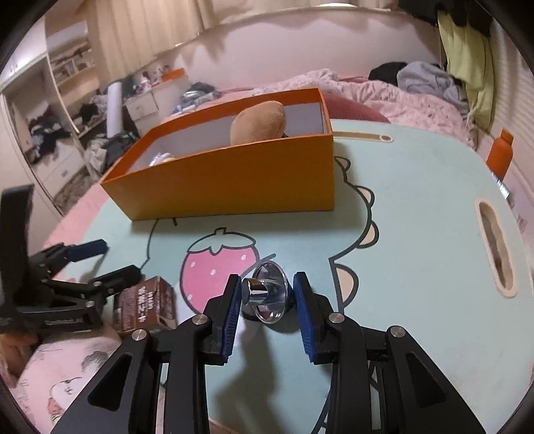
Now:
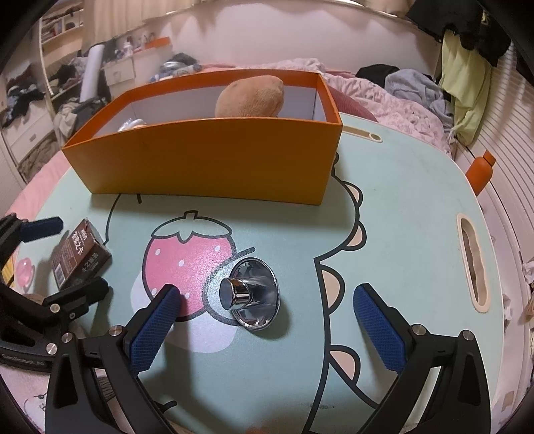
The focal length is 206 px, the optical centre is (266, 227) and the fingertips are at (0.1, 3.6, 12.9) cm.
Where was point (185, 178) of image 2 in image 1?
[212, 200]
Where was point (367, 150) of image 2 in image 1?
[379, 152]
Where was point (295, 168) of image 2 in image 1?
[302, 180]
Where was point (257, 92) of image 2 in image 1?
[260, 118]
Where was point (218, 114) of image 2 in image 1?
[232, 142]
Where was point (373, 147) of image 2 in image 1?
[384, 148]
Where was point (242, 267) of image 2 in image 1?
[262, 270]
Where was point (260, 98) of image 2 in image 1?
[263, 123]
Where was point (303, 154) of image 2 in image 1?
[305, 167]
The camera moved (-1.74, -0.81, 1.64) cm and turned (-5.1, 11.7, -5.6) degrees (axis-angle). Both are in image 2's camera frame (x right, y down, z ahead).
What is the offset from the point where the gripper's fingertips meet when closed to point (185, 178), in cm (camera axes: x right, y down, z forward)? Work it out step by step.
In image 1: (212, 200)
Lens distortion: too large to triangulate
Depth ≈ 13.7 cm
Right of the camera ≈ -5.9 cm
Down from the camera ≈ -3.5 cm
From the fingertips = (right, down, depth) − fingertips = (-5.9, -3.5, 13.7) − (0.1, 3.6, 12.9) = (-6.0, -7.1, 0.8) cm
Between the fingers? no
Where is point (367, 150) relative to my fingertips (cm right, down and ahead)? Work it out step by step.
In image 1: (379, 152)
Lens distortion: too large to triangulate
Depth ≈ 19.6 cm
Right of the camera ≈ 11.2 cm
Down from the camera ≈ -8.5 cm
From the fingertips = (right, down, depth) − fingertips = (11.2, -8.5, 19.6) − (0.1, 3.6, 12.9) = (11.1, -12.1, 6.7) cm
Between the fingers? no
